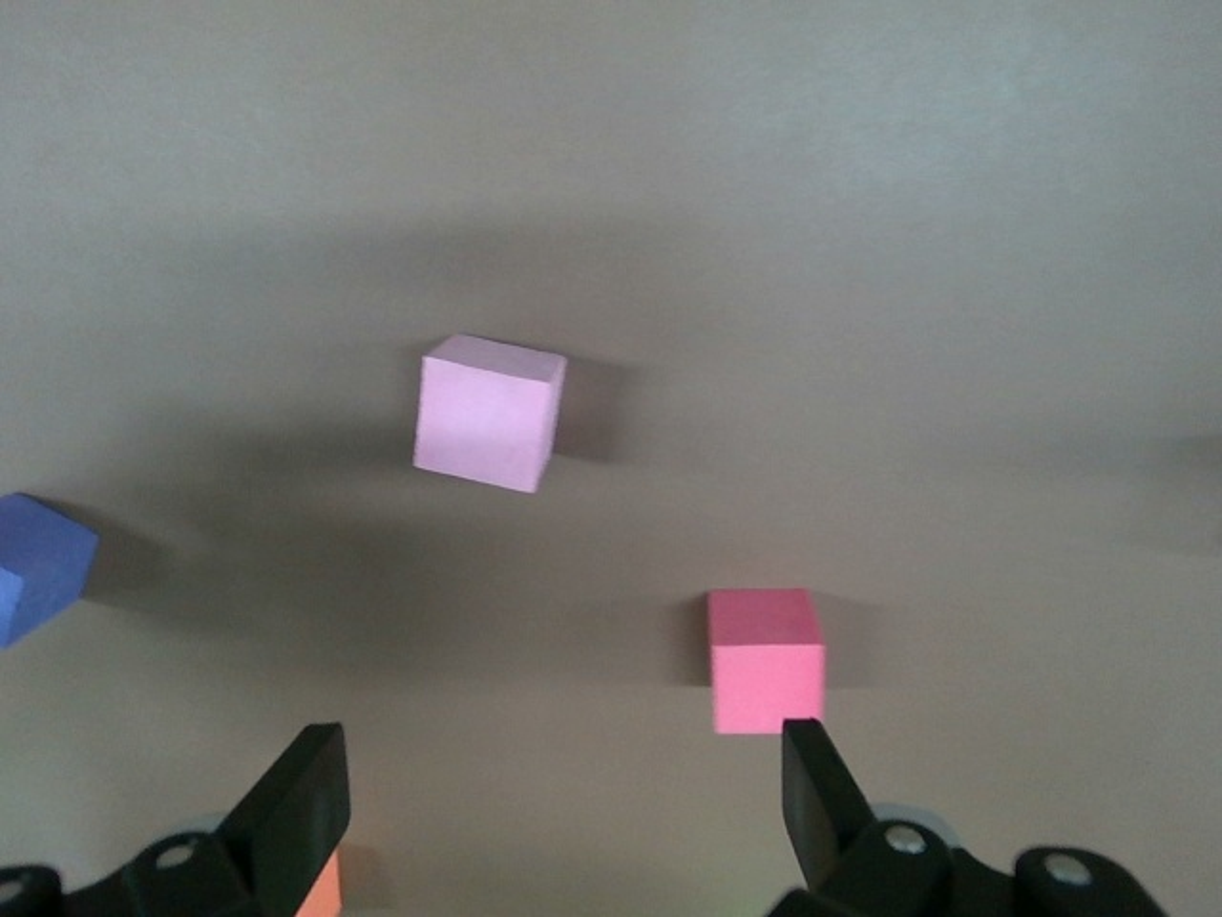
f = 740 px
> Can you see whether the bluish-purple block at 39,568 or the pink block at 491,411 is farther from the camera?
The bluish-purple block.
> Not the length, the width: how wide is the red block at 766,660?
62 millimeters.
> depth from camera for the red block at 766,660
403 millimeters.
